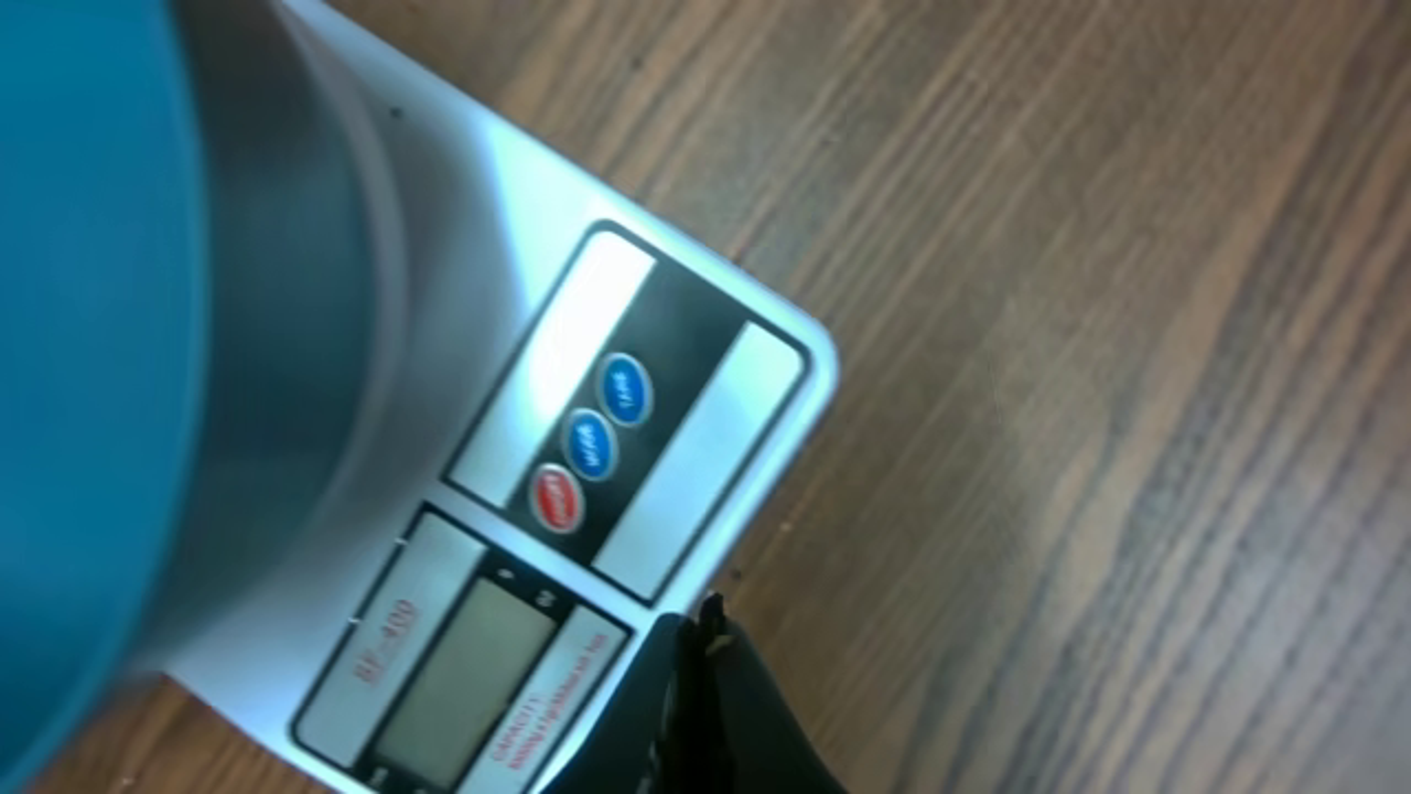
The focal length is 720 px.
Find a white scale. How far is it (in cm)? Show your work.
Pixel: (609, 378)
Edges: (229, 718), (579, 170)
Apparent size = √((579 − 229)² + (718 − 170)²) = 650 px
Physical size ≈ 15.2 cm
Distance = focal length × physical size ÷ apparent size = 720 × 15.2 ÷ 650 = 16.8 cm
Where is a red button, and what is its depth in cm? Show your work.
Pixel: (556, 495)
Edges: (556, 466), (556, 532)
Apparent size = 532 − 466 = 66 px
Physical size ≈ 1.5 cm
Distance = focal length × physical size ÷ apparent size = 720 × 1.5 ÷ 66 = 16.4 cm
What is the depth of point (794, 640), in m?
0.172
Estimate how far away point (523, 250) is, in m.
0.152
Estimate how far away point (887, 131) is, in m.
0.163
